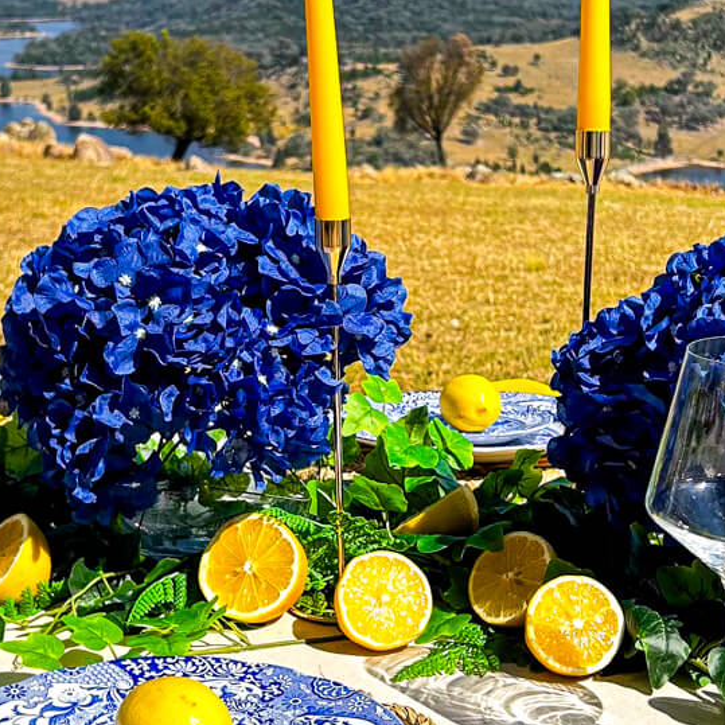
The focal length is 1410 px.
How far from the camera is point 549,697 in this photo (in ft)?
6.03

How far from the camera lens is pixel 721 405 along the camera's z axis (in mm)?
1470

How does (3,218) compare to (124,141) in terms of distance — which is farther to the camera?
(124,141)

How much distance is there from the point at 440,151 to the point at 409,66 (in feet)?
15.0

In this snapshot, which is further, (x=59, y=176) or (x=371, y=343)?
(x=59, y=176)

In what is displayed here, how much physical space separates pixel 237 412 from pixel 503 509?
0.52 metres

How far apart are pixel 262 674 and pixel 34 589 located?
61 centimetres

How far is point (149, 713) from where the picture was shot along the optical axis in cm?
139

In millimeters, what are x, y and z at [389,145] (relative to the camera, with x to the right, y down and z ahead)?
(1009, -8191, 53142)

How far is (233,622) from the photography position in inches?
80.4

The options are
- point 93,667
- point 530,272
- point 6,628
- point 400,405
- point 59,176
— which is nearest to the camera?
point 93,667

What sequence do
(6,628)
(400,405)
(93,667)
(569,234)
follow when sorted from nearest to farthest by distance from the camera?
(93,667) < (6,628) < (400,405) < (569,234)

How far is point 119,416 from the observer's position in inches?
79.4

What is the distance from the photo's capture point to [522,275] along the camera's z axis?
1043 cm

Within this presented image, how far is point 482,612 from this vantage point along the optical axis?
2.02 meters

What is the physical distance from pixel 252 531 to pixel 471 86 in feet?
164

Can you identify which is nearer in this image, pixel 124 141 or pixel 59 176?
pixel 59 176

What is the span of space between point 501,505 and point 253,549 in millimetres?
491

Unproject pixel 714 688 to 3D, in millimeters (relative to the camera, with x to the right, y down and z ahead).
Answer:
(465, 429, 1882)

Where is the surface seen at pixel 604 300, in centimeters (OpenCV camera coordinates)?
(165, -42, 963)

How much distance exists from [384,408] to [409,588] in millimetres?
846

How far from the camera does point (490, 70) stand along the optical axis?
196 feet

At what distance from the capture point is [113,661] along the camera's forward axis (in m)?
1.66
